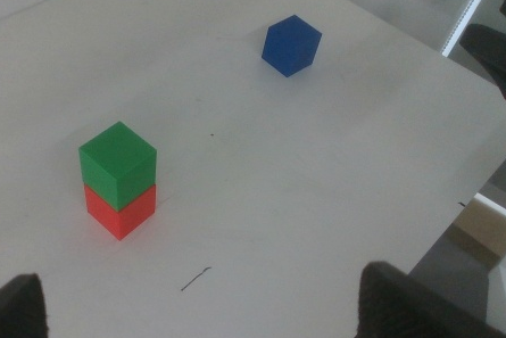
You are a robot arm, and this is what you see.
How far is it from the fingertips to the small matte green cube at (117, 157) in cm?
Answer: 34.9 cm.
